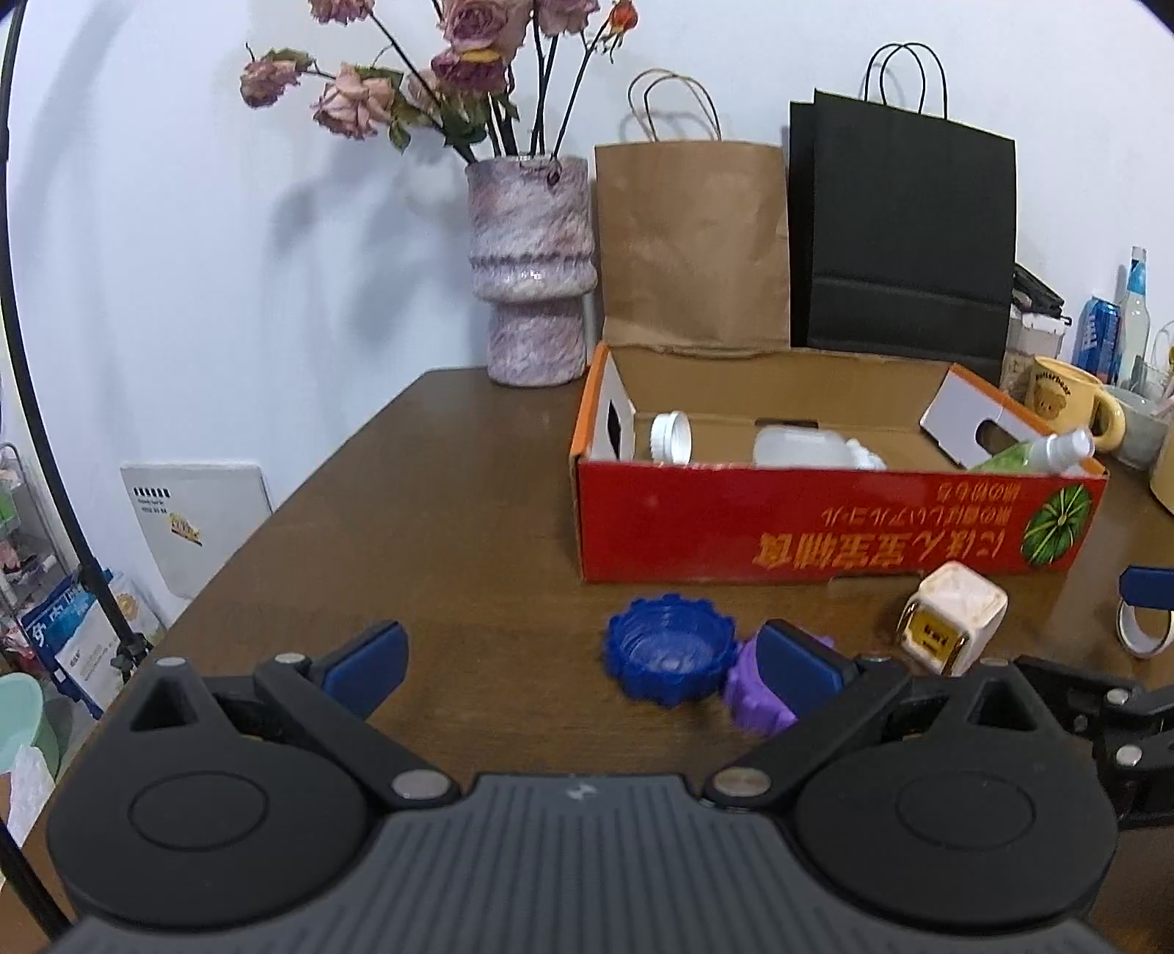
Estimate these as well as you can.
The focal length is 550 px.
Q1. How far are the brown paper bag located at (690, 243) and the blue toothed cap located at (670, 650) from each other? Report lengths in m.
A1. 0.456 meters

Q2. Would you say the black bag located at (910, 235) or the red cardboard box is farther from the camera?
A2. the black bag

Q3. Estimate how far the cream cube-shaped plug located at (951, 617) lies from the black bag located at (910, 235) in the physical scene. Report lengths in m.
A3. 0.442 meters

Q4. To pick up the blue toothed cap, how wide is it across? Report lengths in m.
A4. 0.054 meters

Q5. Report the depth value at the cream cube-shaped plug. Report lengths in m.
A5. 0.195 meters

